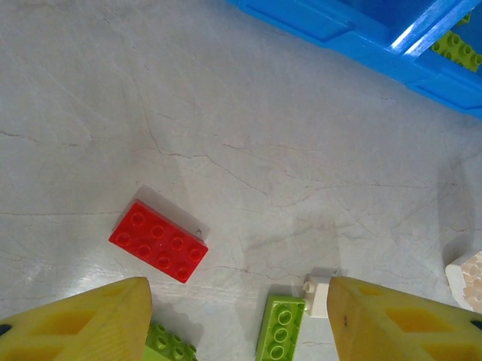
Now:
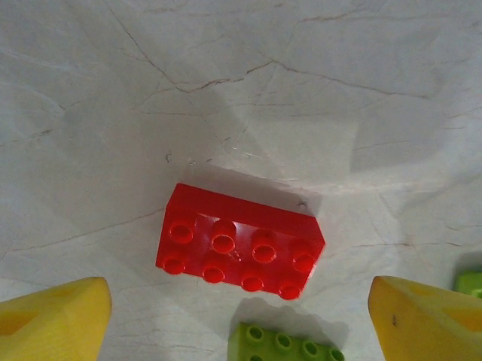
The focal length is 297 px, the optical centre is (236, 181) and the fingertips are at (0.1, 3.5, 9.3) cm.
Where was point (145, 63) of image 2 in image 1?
[148, 134]
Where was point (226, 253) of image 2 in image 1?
[158, 238]
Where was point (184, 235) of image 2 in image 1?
[139, 222]
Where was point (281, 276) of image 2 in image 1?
[180, 262]
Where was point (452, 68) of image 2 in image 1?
[276, 185]
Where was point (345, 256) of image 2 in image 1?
[213, 271]
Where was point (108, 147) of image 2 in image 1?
[105, 165]
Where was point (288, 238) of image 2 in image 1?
[191, 241]
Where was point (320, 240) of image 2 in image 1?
[206, 248]
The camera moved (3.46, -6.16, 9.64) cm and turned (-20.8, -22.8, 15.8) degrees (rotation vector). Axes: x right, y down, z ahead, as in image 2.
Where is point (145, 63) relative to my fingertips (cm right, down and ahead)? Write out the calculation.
In image 1: (148, 134)
Lens distortion: small
Without the rotation = (148, 134) rotated by (20.8, 22.8, -15.8) degrees = (239, 29)
Parallax in x = 239 - 145 = 94 px
Pixels from centre = 239 - 236 = 3 px
Depth = (focal length * move right - pixels from centre * move ahead) / parallax = (297 * 3.46 - 3 * 9.64) / 94 = (1027.62 - 28.92) / 94 = 998.7 / 94 = 10.6 cm
Right of the camera = (x - centre x) * depth / focal length = (145 - 236) * 10.6 / 297 = -3.2 cm
Down from the camera = (y - centre y) * depth / focal length = (63 - 181) * 10.6 / 297 = -4.2 cm
Offset = (right, down, depth) - fingertips = (-3.2, -4.2, 10.6) - (0.1, 3.5, 9.3) = (-3.3, -7.7, 1.3) cm
Between the fingers? no
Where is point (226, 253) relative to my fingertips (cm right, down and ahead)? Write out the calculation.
In image 1: (158, 238)
Lens distortion: small
Without the rotation = (158, 238) rotated by (20.8, 22.8, -15.8) degrees = (281, 131)
Parallax in y = 131 - 253 = -122 px
Pixels from centre = 131 - 181 = -50 px
Depth = (focal length * move down - pixels from centre * move ahead) / parallax = (297 * (-6.16) - (-50) * 9.64) / (-122) = (-1829.52 - (-482)) / (-122) = -1347.52 / (-122) = 11.0 cm
Right of the camera = (x - centre x) * depth / focal length = (226 - 236) * 11.0 / 297 = -0.4 cm
Down from the camera = (y - centre y) * depth / focal length = (253 - 181) * 11.0 / 297 = 2.7 cm
Offset = (right, down, depth) - fingertips = (-0.4, 2.7, 11.0) - (0.1, 3.5, 9.3) = (-0.5, -0.8, 1.7) cm
Between the fingers? no
